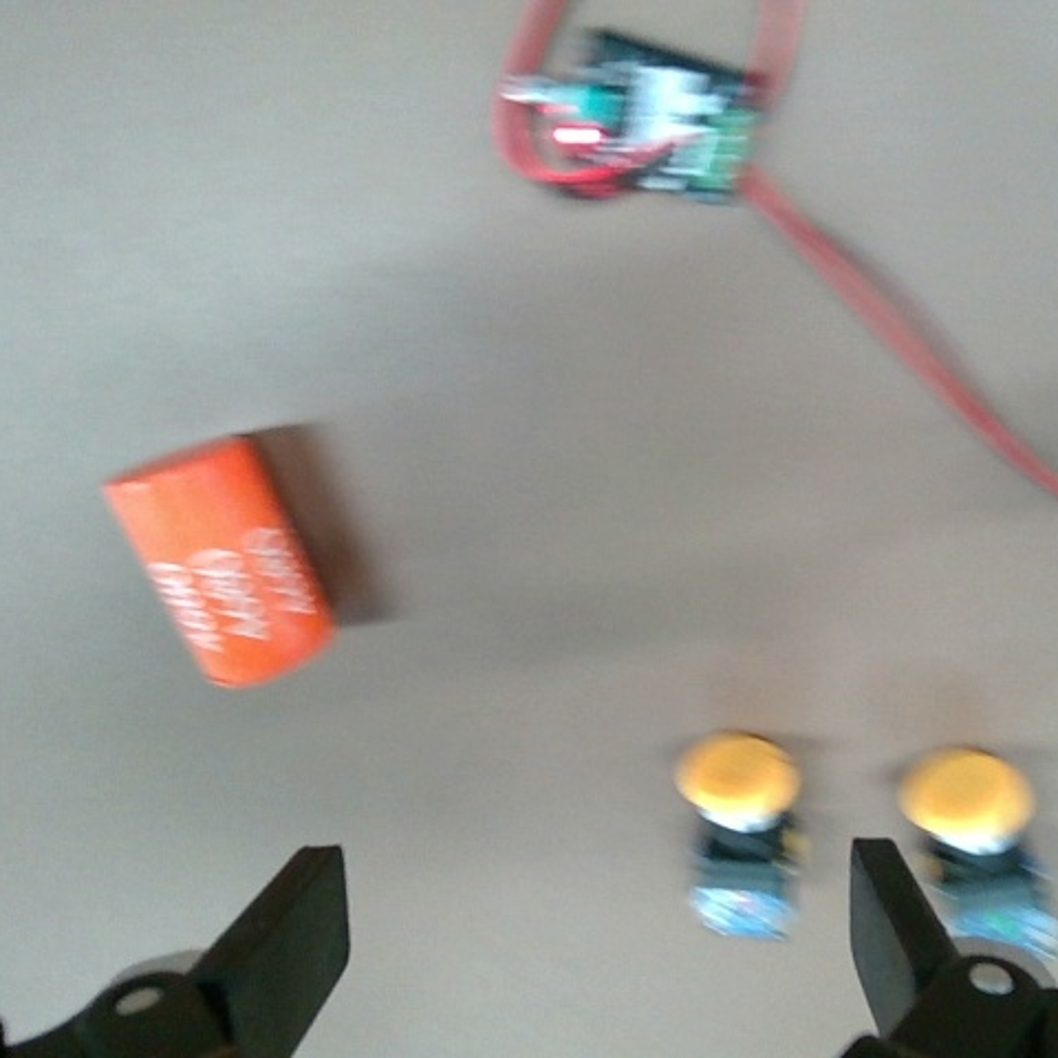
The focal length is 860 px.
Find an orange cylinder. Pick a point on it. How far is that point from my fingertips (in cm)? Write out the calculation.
Where the fingertips would meet: pixel (603, 861), depth: about 16.4 cm
Orange cylinder: pixel (201, 516), depth: about 28.6 cm
Forward = object depth - fingertip depth = 28.6 - 16.4 = 12.2 cm
Right of the fingertips: about -14.3 cm
Down from the fingertips: about -7.0 cm
Straight-line distance = sqrt(forward^2 + right^2 + down^2) = sqrt(12.2^2 + (-14.3)^2 + (-7.0)^2) = 20.1 cm
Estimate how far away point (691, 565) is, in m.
0.302
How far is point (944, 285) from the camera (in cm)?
24.9
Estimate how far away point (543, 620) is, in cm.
32.2
